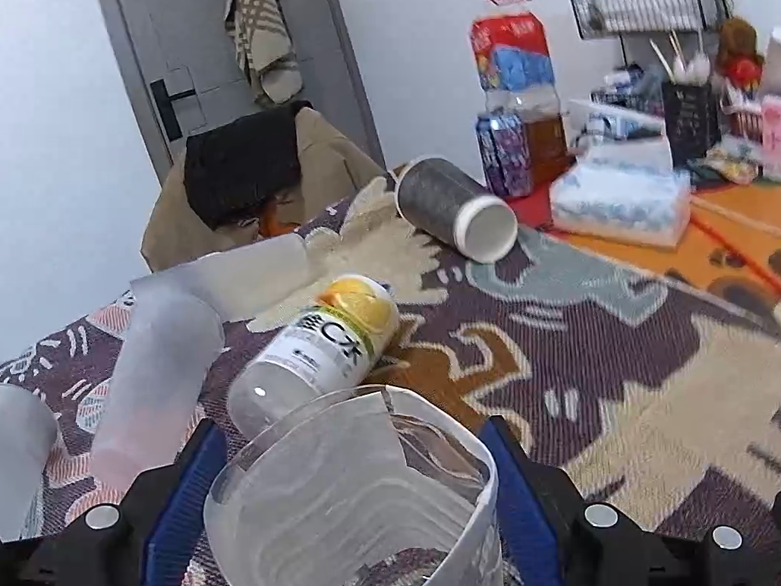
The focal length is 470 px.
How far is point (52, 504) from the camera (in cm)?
28.6
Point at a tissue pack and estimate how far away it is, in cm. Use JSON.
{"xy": [623, 194], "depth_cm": 38.3}
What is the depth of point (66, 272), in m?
1.543
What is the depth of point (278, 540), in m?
0.122
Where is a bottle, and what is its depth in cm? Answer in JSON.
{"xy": [319, 351], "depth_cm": 27.8}
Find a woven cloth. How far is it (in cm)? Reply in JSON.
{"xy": [615, 426], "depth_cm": 22.5}
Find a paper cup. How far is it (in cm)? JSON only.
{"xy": [452, 198], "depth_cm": 43.4}
